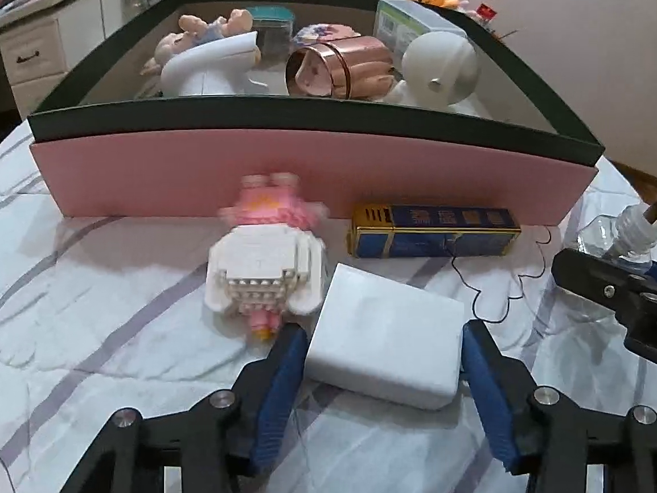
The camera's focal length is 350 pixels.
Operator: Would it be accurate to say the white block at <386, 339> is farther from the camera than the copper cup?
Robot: no
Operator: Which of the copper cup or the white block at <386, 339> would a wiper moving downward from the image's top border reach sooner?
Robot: the copper cup
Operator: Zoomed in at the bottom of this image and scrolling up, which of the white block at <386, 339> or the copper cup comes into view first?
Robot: the white block
